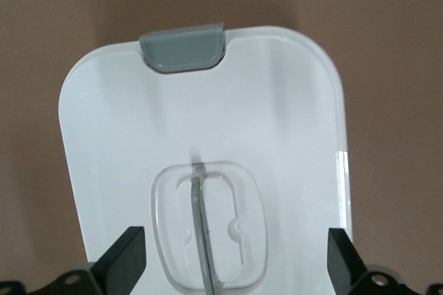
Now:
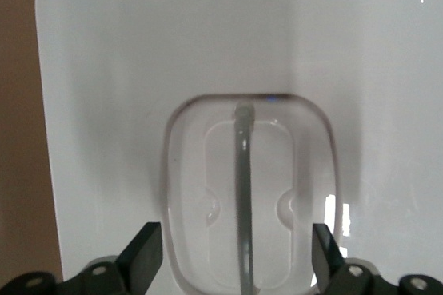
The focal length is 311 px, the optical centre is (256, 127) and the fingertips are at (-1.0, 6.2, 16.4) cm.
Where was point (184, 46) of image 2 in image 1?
[157, 137]
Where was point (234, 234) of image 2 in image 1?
[197, 249]
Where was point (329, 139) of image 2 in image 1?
[255, 185]
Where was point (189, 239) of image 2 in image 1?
[174, 254]
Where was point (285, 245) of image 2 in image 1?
[236, 253]
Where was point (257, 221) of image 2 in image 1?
[215, 239]
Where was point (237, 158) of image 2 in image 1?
[197, 201]
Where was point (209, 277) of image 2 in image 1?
[189, 277]
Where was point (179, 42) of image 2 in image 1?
[153, 135]
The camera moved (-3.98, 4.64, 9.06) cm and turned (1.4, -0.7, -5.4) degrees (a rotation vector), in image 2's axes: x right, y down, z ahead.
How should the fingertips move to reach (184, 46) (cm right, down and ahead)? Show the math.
Same point in image 1: (157, 137)
Lens distortion: small
Corrected for the turn = (157, 137) rotated by (-1.4, 0.7, 5.4) degrees = (160, 135)
Disparity in y = 135 - 46 = 89 px
Pixels from centre = 135 - 127 = 8 px
Depth = (focal length * move down - pixels from centre * move ahead) / disparity = (311 * 4.64 - 8 * 9.06) / 89 = (1443.04 - 72.48) / 89 = 1370.56 / 89 = 15.4 cm
Right of the camera = (x - centre x) * depth / focal length = (184 - 256) * 15.4 / 311 = -3.6 cm
Down from the camera = (y - centre y) * depth / focal length = (46 - 127) * 15.4 / 311 = -4.0 cm
Offset = (right, down, depth) - fingertips = (-3.6, -4.0, 15.4) - (-1.0, 6.2, 16.4) = (-2.6, -10.2, -1.0) cm
Would closing now pinch that exact spot? no
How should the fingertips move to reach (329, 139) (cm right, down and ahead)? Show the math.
Same point in image 1: (255, 185)
Lens distortion: small
Corrected for the turn = (255, 185) rotated by (-1.4, 0.7, 5.4) degrees = (253, 193)
Disparity in x = 253 - 329 = -76 px
Pixels from centre = 253 - 256 = -3 px
Depth = (focal length * move right - pixels from centre * move ahead) / disparity = (311 * (-3.98) - (-3) * 9.06) / (-76) = (-1237.78 - (-27.18)) / (-76) = -1210.6 / (-76) = 15.9 cm
Right of the camera = (x - centre x) * depth / focal length = (329 - 256) * 15.9 / 311 = 3.7 cm
Down from the camera = (y - centre y) * depth / focal length = (139 - 127) * 15.9 / 311 = 0.6 cm
Offset = (right, down, depth) - fingertips = (3.7, 0.6, 15.9) - (-1.0, 6.2, 16.4) = (4.7, -5.6, -0.5) cm
Would closing now pinch that exact spot? no
